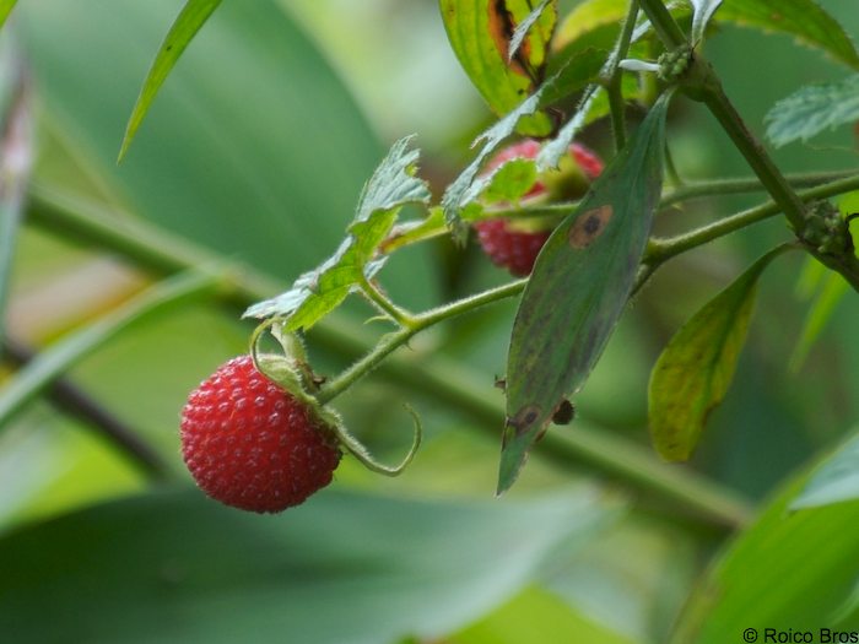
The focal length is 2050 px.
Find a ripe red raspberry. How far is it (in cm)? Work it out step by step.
Pixel: (254, 440)
Endpoints: (190, 394), (319, 488)
Span in the image = sqrt((319 - 190)^2 + (488 - 394)^2) = 160 px
Actual span: about 1.5 cm
Depth = focal length * actual span / span in the image = 2050 * 1.5 / 160 = 19.2 cm
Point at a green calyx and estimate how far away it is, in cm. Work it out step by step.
Pixel: (307, 389)
Endpoints: (253, 334), (401, 472)
Span in the image = sqrt((401 - 253)^2 + (472 - 334)^2) = 202 px
Actual span: about 1.9 cm
Depth = focal length * actual span / span in the image = 2050 * 1.9 / 202 = 19.3 cm
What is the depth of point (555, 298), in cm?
16.8
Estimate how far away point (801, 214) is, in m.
0.17
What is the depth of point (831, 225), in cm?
17.3
